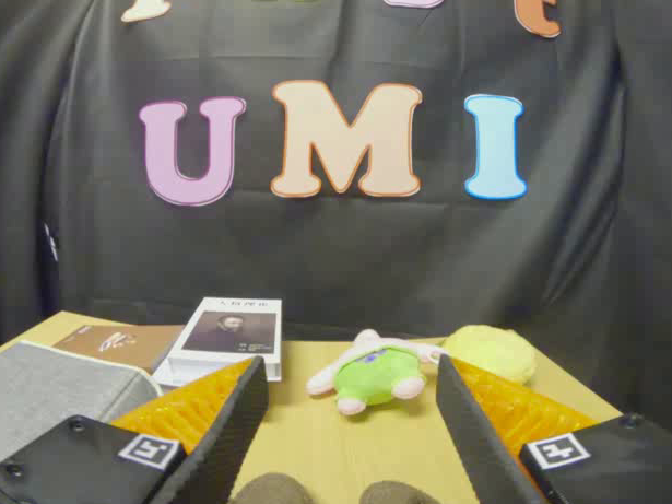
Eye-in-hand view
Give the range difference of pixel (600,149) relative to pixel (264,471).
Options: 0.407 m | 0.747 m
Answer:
0.407 m
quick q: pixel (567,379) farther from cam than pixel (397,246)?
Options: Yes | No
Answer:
No
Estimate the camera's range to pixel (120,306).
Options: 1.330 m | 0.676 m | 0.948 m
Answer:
0.948 m
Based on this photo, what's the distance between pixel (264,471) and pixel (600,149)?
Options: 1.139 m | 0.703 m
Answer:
1.139 m
